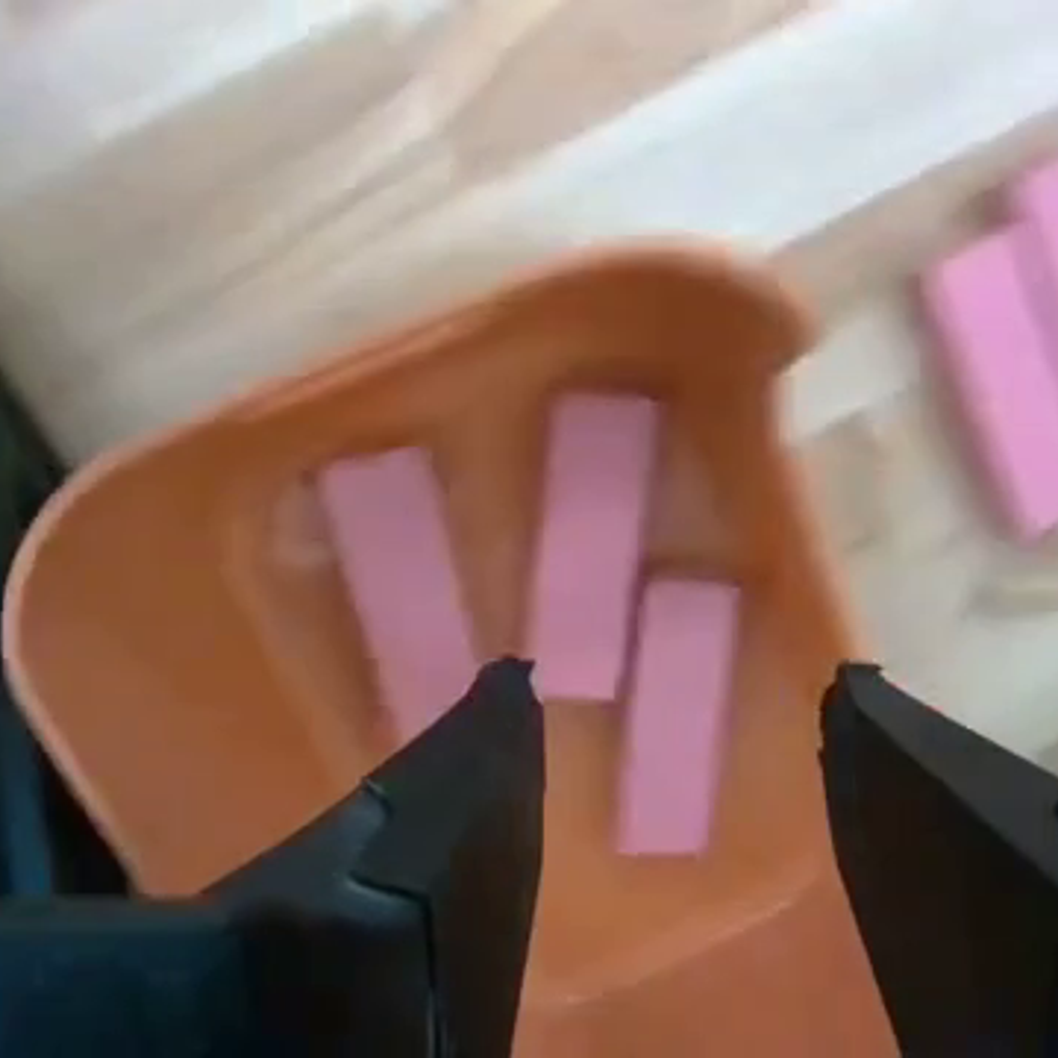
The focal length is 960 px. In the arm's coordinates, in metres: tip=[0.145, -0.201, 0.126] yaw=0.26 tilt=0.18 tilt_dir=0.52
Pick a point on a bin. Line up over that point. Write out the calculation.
Bin: pixel (121, 589)
Going straight down, the gripper lands at: (558, 473)
Offset right in the picture ~ -0.087 m
Offset up in the picture ~ -0.010 m
Picture right, in the arm's axes = (cos(yaw), sin(yaw)) = (cos(0.26), sin(0.26)) = (0.966, 0.257)
Picture up, in the arm's axes = (-sin(yaw), cos(yaw)) = (-0.257, 0.966)
Move = offset right * picture right + offset up * picture up = -0.087 * (0.966, 0.257) + (-0.010) * (-0.257, 0.966) = (-0.081, -0.032) m
Target = tip + move = (0.145, -0.201) + (-0.081, -0.032) = (0.064, -0.233) m
Length of the move = sqrt((-0.081)**2 + (-0.032)**2) = 0.087 m
Lined up before moving (within 0.02 m)? 0.087 >= 0.02, so no
